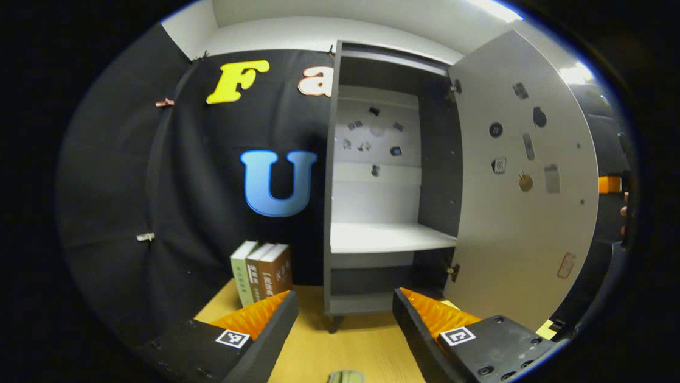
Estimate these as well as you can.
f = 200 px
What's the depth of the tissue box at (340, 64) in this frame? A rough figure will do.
not in this picture

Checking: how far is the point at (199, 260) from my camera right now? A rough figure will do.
652 millimeters

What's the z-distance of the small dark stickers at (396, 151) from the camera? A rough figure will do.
711 millimeters

